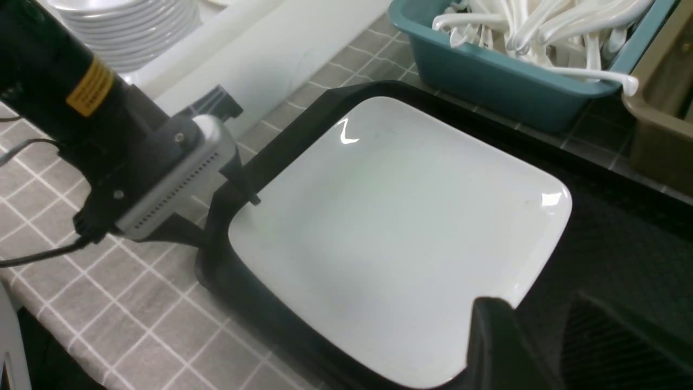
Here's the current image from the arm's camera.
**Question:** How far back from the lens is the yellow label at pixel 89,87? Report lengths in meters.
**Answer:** 0.280 metres.

